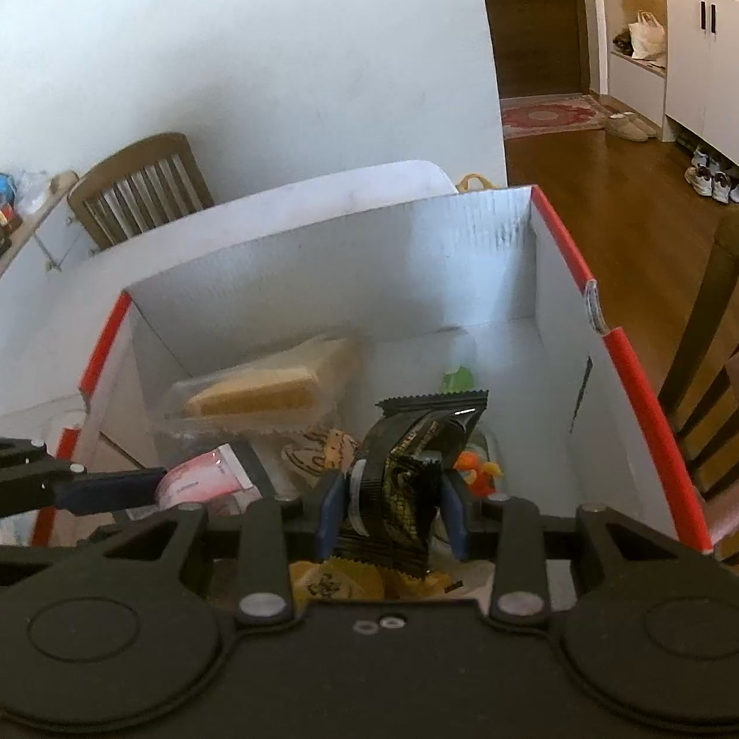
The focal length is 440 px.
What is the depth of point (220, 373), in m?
0.29
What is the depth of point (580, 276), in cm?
17.2
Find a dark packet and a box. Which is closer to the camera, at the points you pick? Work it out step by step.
Dark packet: at (420, 435), depth ≈ 14.0 cm
Box: at (492, 265), depth ≈ 26.0 cm
Compare the depths: 14.0 < 26.0
Closer to the camera: dark packet
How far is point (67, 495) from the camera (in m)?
0.14
